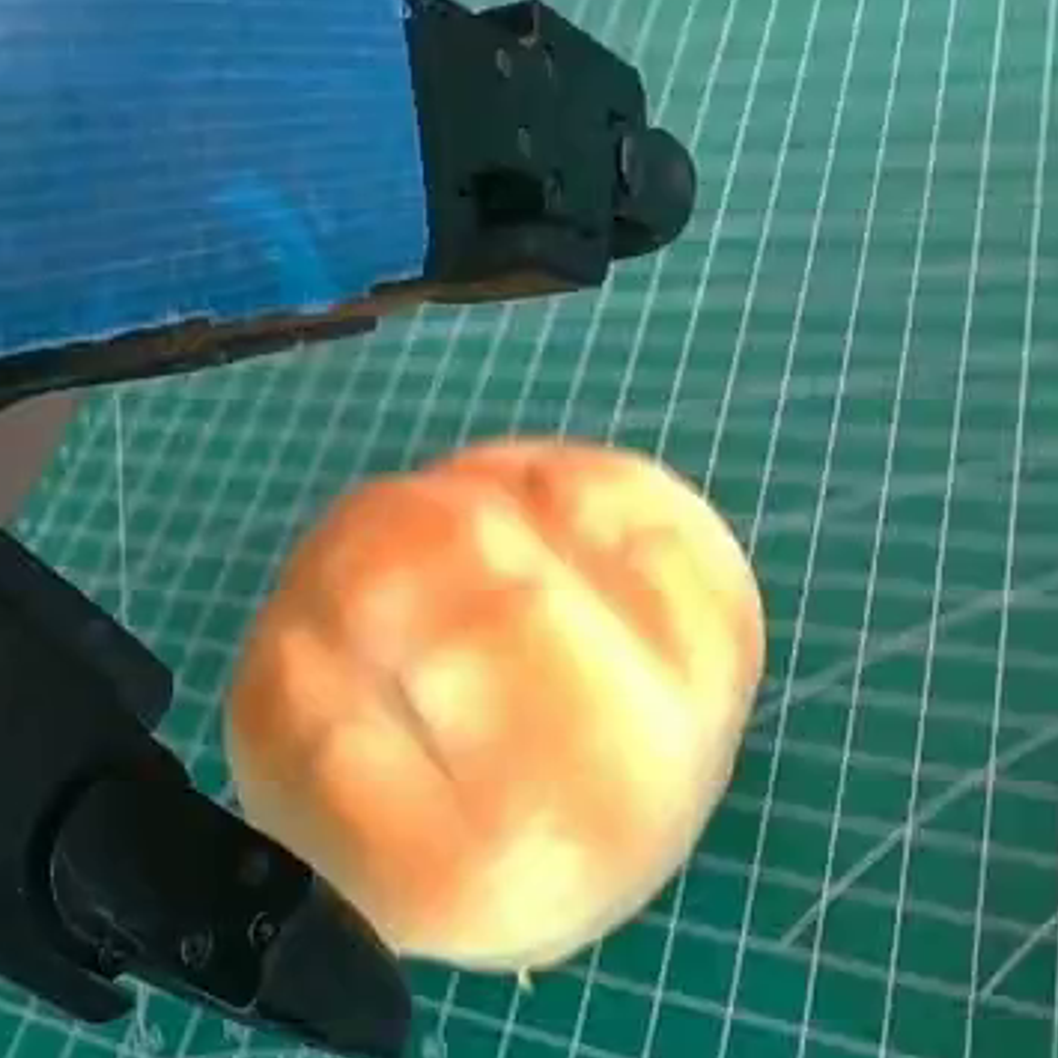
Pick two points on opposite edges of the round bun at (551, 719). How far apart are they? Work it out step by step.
Real size ≈ 6.6 cm
Opposite edges: (280, 578), (716, 805)
Size in the image = sqrt((716 - 280)^2 + (805 - 578)^2) = 492 px
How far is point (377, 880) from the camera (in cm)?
14.3
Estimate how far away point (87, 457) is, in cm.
26.0
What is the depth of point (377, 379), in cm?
24.6
